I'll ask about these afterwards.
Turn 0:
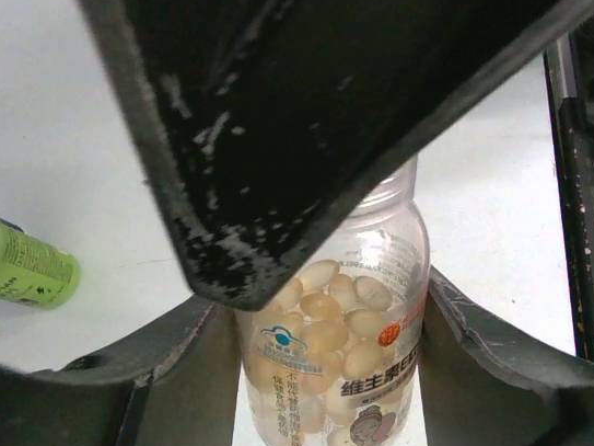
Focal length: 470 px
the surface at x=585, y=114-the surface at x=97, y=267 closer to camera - the surface at x=585, y=114
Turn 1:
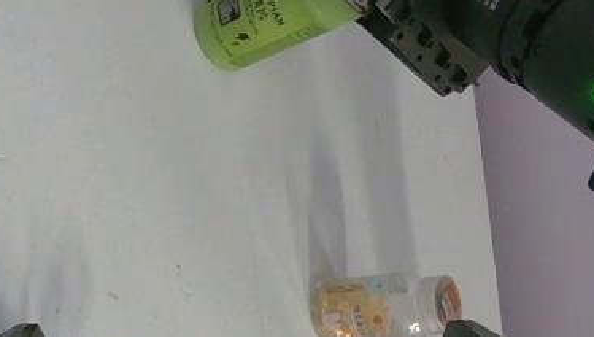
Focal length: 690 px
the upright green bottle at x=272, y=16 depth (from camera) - 40.0 centimeters
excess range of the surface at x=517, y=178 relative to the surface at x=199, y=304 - 46.9 centimeters
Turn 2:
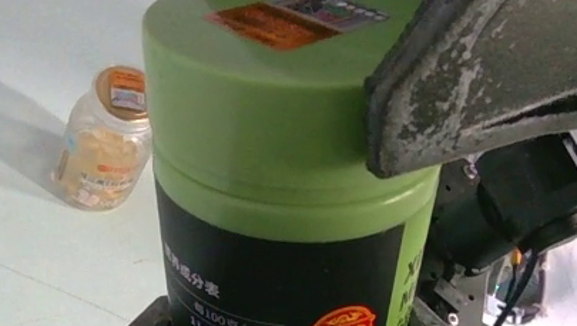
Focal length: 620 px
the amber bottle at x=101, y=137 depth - 34.5 centimeters
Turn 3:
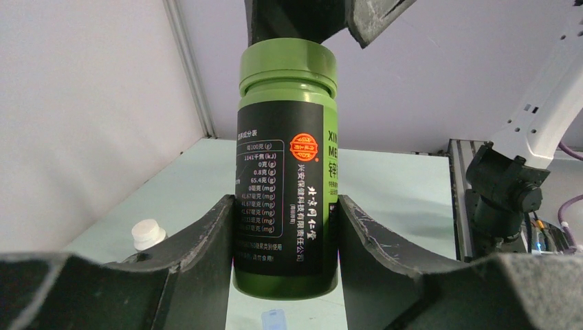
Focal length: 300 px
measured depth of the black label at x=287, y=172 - 12.3 centimeters
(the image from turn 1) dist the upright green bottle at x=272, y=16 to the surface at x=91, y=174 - 13.6 centimeters
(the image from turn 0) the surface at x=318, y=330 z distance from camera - 10.4 centimeters
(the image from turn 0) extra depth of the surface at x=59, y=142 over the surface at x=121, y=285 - 7.0 centimeters
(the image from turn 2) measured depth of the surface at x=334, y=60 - 8.5 centimeters
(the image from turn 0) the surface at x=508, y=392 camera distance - 6.6 centimeters
